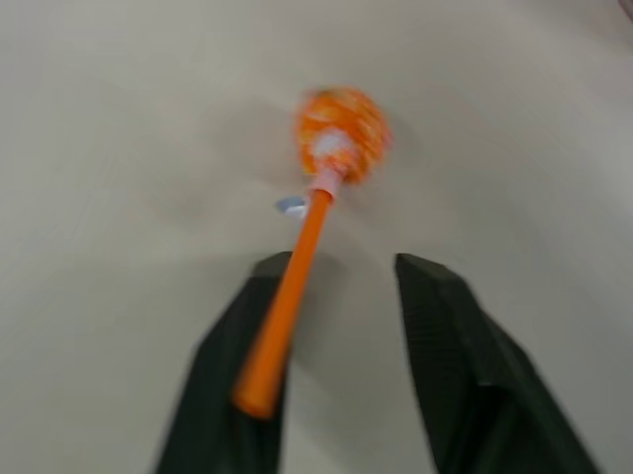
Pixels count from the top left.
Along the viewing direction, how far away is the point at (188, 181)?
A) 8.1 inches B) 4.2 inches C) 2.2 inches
B
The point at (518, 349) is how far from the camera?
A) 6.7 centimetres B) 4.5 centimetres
A
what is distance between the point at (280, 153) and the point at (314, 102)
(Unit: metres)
0.017 metres
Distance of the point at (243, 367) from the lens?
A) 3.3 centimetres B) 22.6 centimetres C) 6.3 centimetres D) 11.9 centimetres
C
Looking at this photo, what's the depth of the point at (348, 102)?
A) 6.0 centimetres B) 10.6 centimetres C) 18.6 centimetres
B
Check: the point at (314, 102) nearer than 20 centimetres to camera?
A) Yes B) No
A
